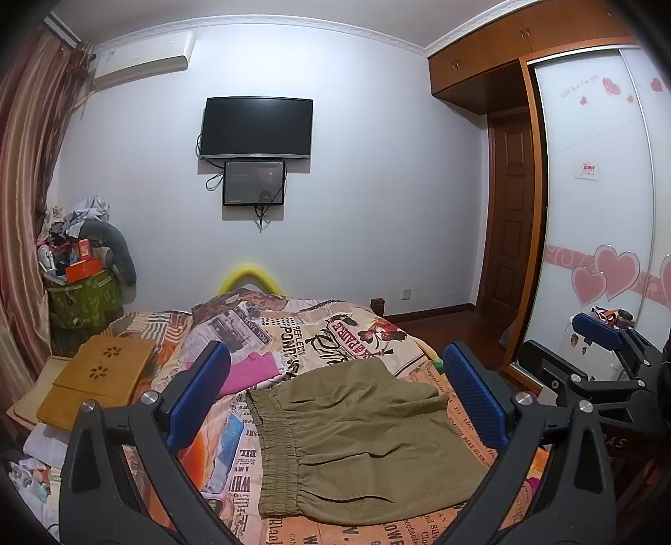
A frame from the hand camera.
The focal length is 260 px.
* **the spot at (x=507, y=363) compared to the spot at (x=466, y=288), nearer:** The spot at (x=507, y=363)
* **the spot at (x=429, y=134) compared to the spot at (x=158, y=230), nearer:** The spot at (x=158, y=230)
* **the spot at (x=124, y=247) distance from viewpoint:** 1.26 m
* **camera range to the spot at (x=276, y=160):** 1.52 m
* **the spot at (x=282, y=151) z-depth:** 1.50 m
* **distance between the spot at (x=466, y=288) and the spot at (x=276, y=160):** 2.12 m
